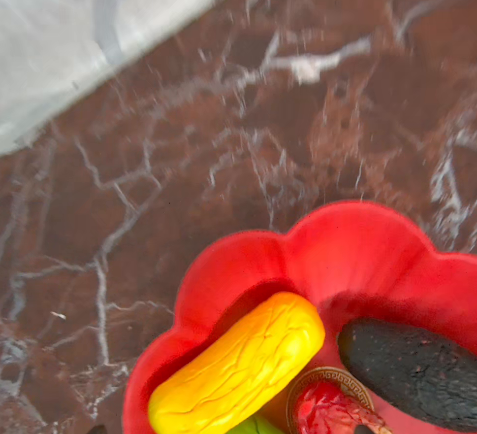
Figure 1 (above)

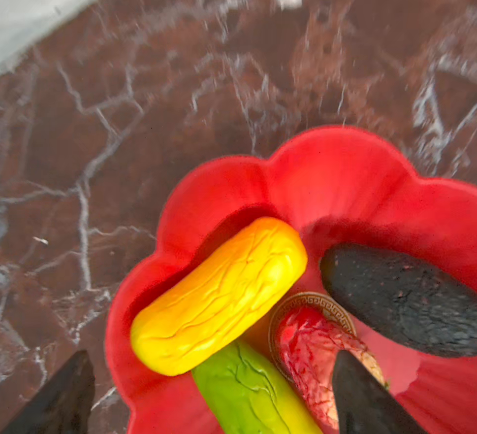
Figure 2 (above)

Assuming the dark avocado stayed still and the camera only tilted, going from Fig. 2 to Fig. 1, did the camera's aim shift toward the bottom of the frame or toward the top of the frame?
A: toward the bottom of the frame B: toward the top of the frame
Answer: B: toward the top of the frame
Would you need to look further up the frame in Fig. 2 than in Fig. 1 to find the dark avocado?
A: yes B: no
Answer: A: yes
